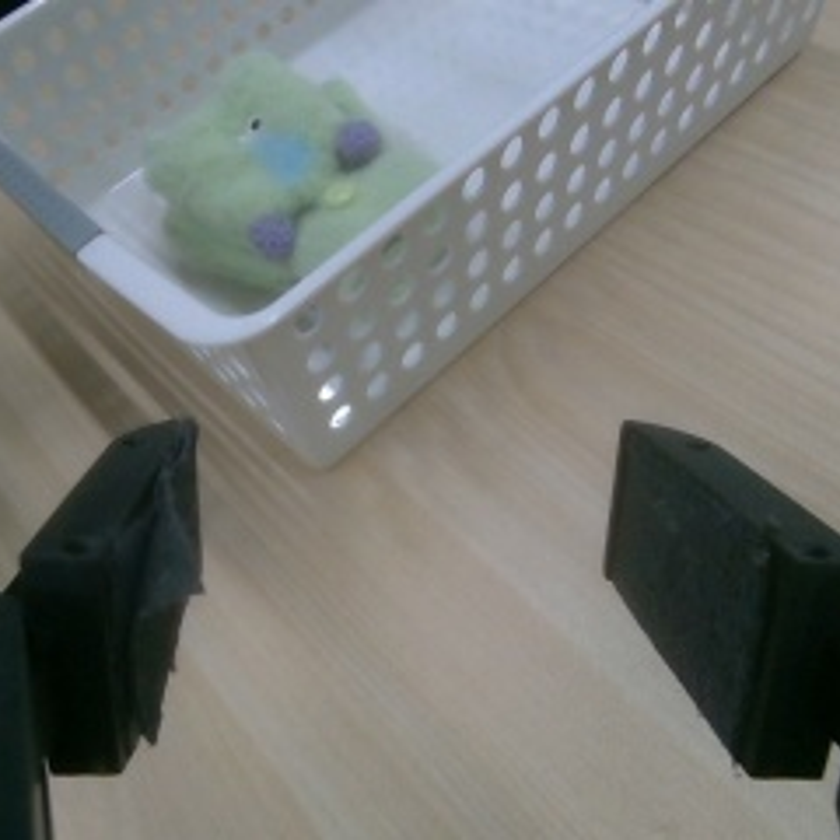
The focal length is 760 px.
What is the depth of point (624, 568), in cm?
9.7
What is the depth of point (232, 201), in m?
0.262
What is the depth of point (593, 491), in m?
0.223
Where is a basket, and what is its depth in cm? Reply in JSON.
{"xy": [554, 96], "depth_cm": 20.4}
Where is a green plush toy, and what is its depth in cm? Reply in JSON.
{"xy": [278, 169], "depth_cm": 26.2}
